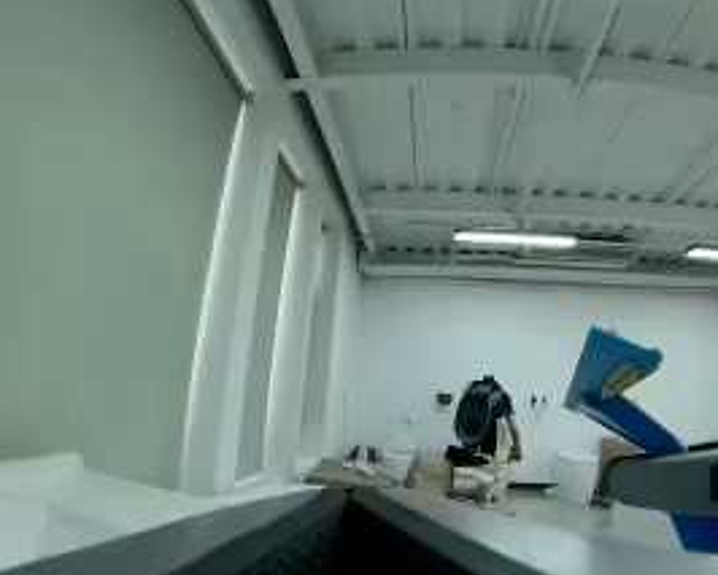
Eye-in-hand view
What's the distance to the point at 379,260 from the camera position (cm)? 439.5
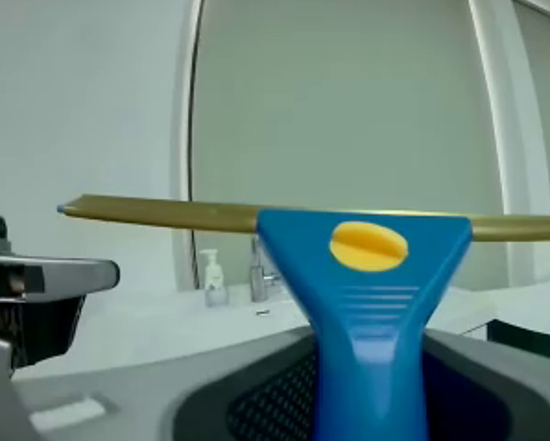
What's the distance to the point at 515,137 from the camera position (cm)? 99.3
